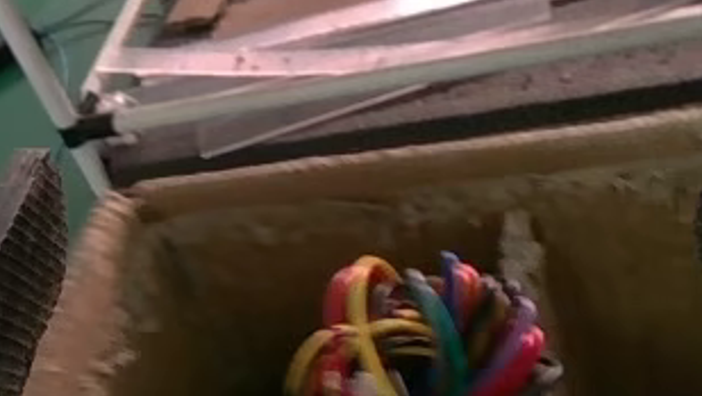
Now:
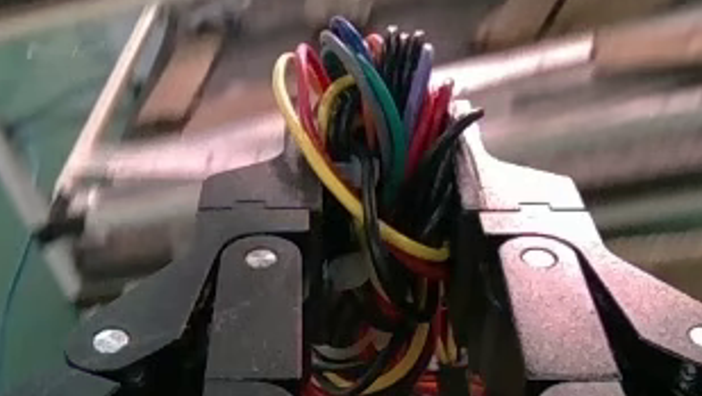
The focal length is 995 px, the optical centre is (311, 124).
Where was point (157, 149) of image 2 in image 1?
[187, 52]
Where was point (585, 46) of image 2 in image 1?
out of view
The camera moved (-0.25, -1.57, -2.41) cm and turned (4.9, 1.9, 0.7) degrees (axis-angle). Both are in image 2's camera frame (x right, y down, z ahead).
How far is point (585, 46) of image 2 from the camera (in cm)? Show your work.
Match in image 1: out of view, so can't triangulate
Depth by eye ≈ 135.6 cm
